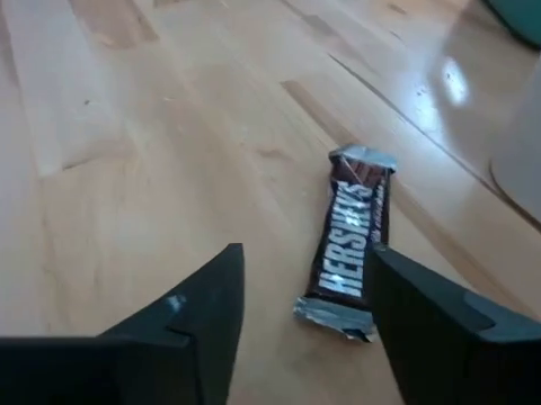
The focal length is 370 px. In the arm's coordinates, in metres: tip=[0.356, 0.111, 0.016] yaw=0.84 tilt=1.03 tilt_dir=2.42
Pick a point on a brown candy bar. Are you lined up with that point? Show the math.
Brown candy bar: pixel (348, 245)
Spot straight below the gripper: (312, 287)
Offset right in the image ≈ 0.014 m
Offset up in the image ≈ 0.017 m
Image right, in the arm's axes = (cos(yaw), sin(yaw)) = (cos(0.84), sin(0.84)) = (0.667, 0.745)
Image up, in the arm's axes = (-sin(yaw), cos(yaw)) = (-0.745, 0.667)
Move = offset right * image right + offset up * image up = 0.014 * (0.667, 0.745) + 0.017 * (-0.745, 0.667) = (-0.003, 0.022) m
Goal = tip + move = (0.356, 0.111) + (-0.003, 0.022) = (0.353, 0.133) m
Distance to move = sqrt((-0.003)^2 + 0.022^2) = 0.022 m
Lined up (within 0.02 m)? 0.022 >= 0.02, so no
